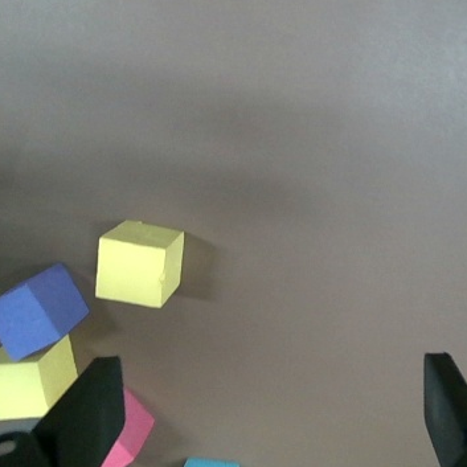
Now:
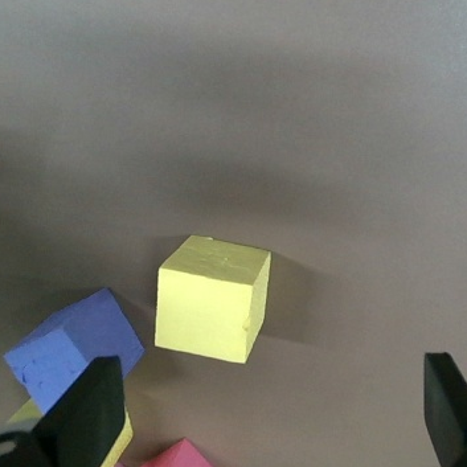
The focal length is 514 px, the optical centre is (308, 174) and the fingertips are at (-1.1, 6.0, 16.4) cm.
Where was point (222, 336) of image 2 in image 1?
[144, 288]
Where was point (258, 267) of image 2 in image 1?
[172, 240]
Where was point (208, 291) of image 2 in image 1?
[134, 255]
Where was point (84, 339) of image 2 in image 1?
[43, 296]
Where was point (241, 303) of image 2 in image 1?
[158, 263]
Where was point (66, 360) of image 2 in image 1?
[29, 310]
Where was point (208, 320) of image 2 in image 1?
[134, 277]
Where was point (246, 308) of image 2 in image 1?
[161, 266]
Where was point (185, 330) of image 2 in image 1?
[117, 284]
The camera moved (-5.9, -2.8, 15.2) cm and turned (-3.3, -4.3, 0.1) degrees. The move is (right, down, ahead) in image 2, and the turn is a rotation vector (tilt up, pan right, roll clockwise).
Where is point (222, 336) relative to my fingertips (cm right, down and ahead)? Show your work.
In image 1: (144, 288)
Lens distortion: small
With the camera's turn undone = (144, 288) rotated by (3.3, 4.3, -0.1) degrees = (187, 256)
Shift in y = 256 - 336 = -80 px
Pixels from centre = 256 - 174 = 82 px
Depth = (focal length * move down - pixels from centre * move ahead) / shift = (514 * (-2.8) - 82 * 15.2) / (-80) = (-1439.2 - 1246.4) / (-80) = -2685.6 / (-80) = 33.6 cm
Right of the camera = (x - centre x) * depth / focal length = (222 - 308) * 33.6 / 514 = -5.6 cm
Down from the camera = (y - centre y) * depth / focal length = (336 - 174) * 33.6 / 514 = 10.6 cm
Offset = (right, down, depth) - fingertips = (-5.6, 10.6, 33.6) - (-1.1, 6.0, 16.4) = (-4.5, 4.6, 17.2) cm
Would closing now pinch that exact spot? no
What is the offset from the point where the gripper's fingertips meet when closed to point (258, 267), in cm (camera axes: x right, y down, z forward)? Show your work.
In image 1: (172, 240)
Lens distortion: small
With the camera's turn undone = (172, 240) rotated by (3.3, 4.3, -0.1) degrees = (213, 209)
Shift in y = 209 - 267 = -58 px
Pixels from centre = 209 - 174 = 35 px
Depth = (focal length * move down - pixels from centre * move ahead) / shift = (514 * (-2.8) - 35 * 15.2) / (-58) = (-1439.2 - 532) / (-58) = -1971.2 / (-58) = 34.0 cm
Right of the camera = (x - centre x) * depth / focal length = (258 - 308) * 34.0 / 514 = -3.3 cm
Down from the camera = (y - centre y) * depth / focal length = (267 - 174) * 34.0 / 514 = 6.2 cm
Offset = (right, down, depth) - fingertips = (-3.3, 6.2, 34.0) - (-1.1, 6.0, 16.4) = (-2.2, 0.2, 17.6) cm
Would closing now pinch that exact spot? no
